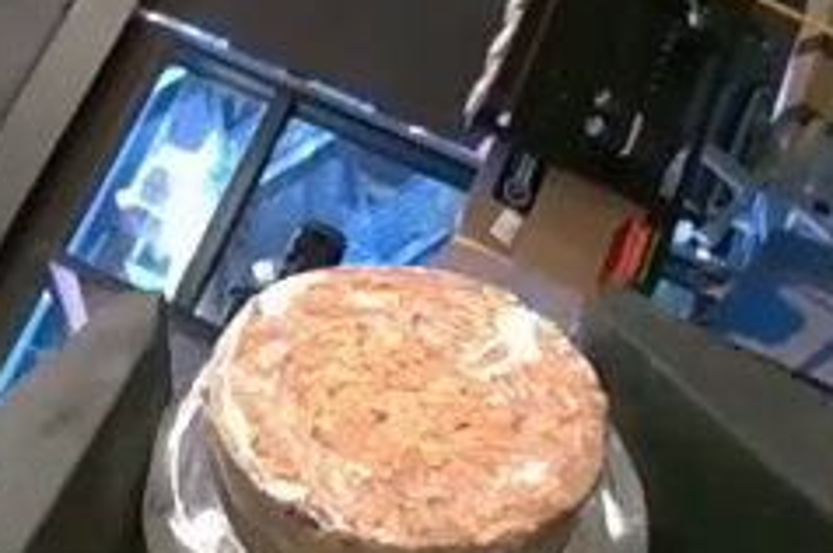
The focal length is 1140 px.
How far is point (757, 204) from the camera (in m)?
3.032
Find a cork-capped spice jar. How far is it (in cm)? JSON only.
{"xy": [393, 523], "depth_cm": 8.2}
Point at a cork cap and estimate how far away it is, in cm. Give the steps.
Position in the image: (404, 400)
Opposite edges: (215, 446), (603, 446)
Apparent span = 603 − 215 = 388 px
True span ≈ 3.0 cm
Depth = focal length × true span ÷ apparent span = 1140 × 3.0 ÷ 388 = 8.8 cm
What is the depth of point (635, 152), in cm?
224.9
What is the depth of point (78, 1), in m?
3.732
